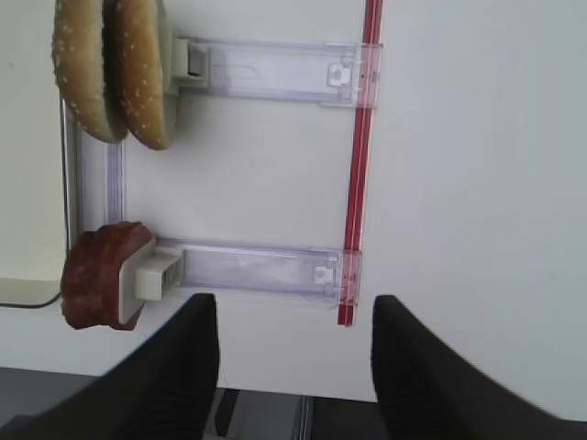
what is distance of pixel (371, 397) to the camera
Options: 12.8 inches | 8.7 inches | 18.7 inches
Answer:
12.8 inches
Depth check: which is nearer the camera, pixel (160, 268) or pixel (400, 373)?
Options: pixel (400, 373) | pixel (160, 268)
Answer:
pixel (400, 373)
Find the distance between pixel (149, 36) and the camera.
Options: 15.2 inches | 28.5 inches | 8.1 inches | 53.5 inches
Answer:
8.1 inches
